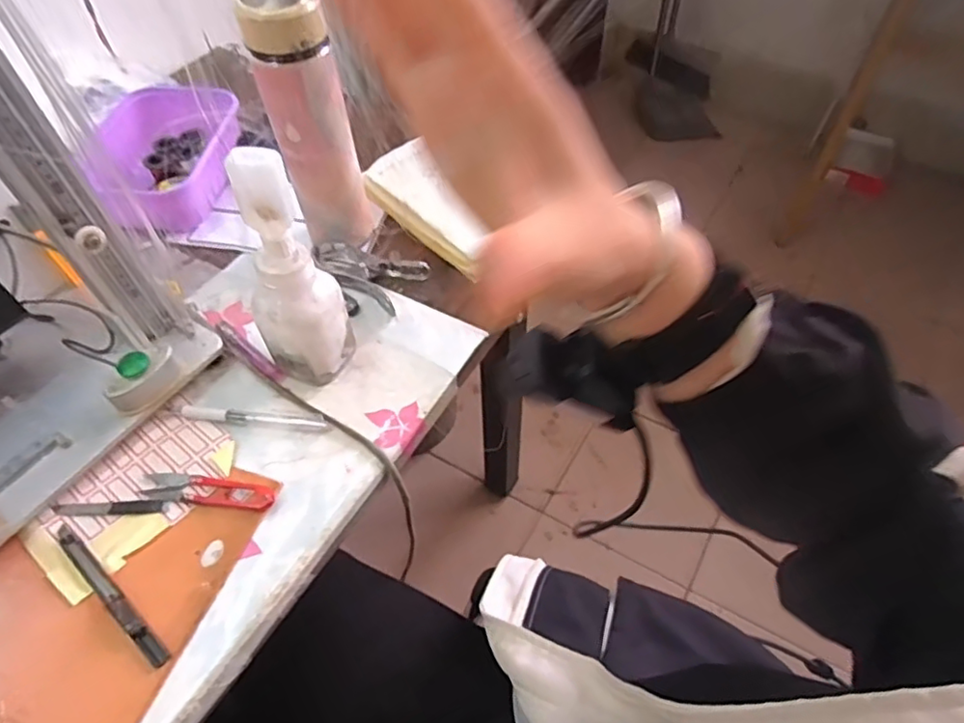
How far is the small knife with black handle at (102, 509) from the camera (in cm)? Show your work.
Edges: (53, 511), (168, 506)
Real size across the line of sight ~ 8.7 cm
Size in pixels = sqrt((168 - 53)**2 + (511 - 506)**2) = 115 px
Focal length ~ 610 px
Distance from the camera = focal length * real size / size in pixels = 610 * 8.7 / 115 = 46.1 cm
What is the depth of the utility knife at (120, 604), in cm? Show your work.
Edges: (58, 529), (164, 664)
Real size across the line of sight ~ 12.0 cm
Size in pixels = sqrt((164 - 58)**2 + (664 - 529)**2) = 172 px
Distance from the camera = focal length * real size / size in pixels = 610 * 12.0 / 172 = 42.6 cm
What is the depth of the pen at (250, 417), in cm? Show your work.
Edges: (174, 411), (328, 424)
Real size across the line of sight ~ 12.9 cm
Size in pixels = sqrt((328 - 174)**2 + (424 - 411)**2) = 155 px
Distance from the camera = focal length * real size / size in pixels = 610 * 12.9 / 155 = 50.8 cm
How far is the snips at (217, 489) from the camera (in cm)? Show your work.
Edges: (145, 478), (278, 492)
Real size across the line of sight ~ 10.2 cm
Size in pixels = sqrt((278 - 145)**2 + (492 - 478)**2) = 134 px
Distance from the camera = focal length * real size / size in pixels = 610 * 10.2 / 134 = 46.4 cm
